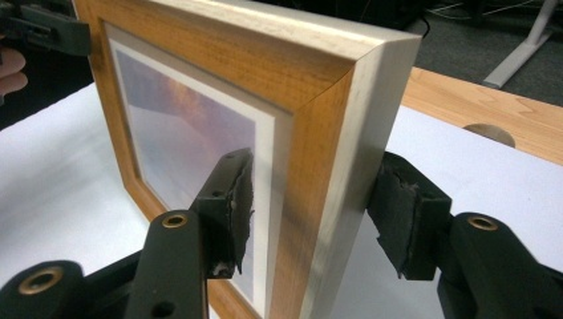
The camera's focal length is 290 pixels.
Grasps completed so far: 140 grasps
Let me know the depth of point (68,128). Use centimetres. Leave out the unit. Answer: 41.9
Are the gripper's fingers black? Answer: Yes, they are black.
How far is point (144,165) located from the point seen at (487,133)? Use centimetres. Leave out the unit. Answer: 33.2
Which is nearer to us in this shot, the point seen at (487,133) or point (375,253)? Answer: point (375,253)
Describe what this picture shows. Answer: A picture in a frame stands upright on a white surface, with the black fingers of a gripper on either side of its near edge.
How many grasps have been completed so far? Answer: So far, 140 grasps have been completed.
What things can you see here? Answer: A picture frame, black gripper fingers, a white surface, part of a wooden surface, and someone's fingertips at the left edge.
